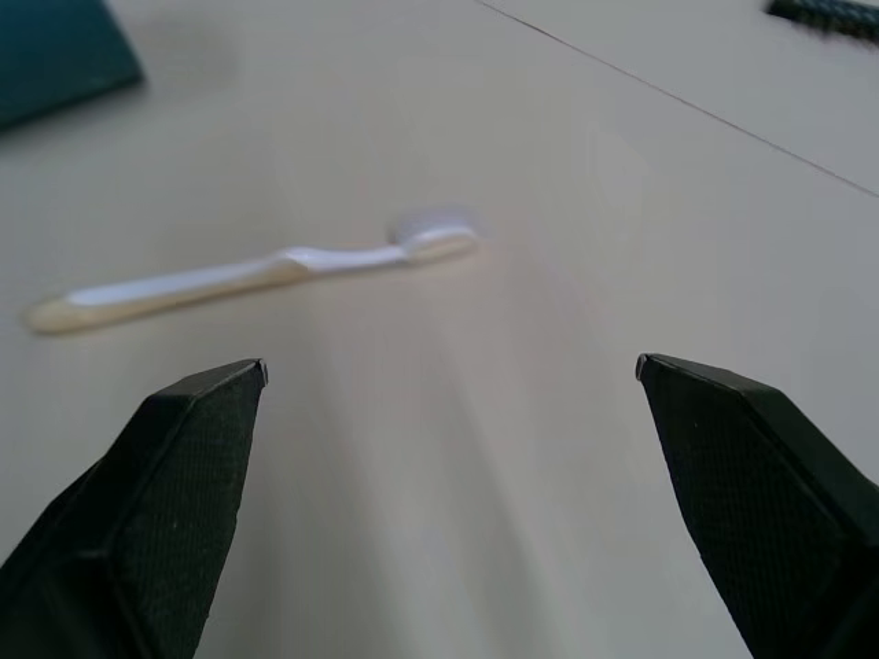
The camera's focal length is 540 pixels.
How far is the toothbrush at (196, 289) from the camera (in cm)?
19.2
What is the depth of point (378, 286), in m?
0.202
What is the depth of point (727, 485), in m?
0.074
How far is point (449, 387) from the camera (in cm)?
18.4
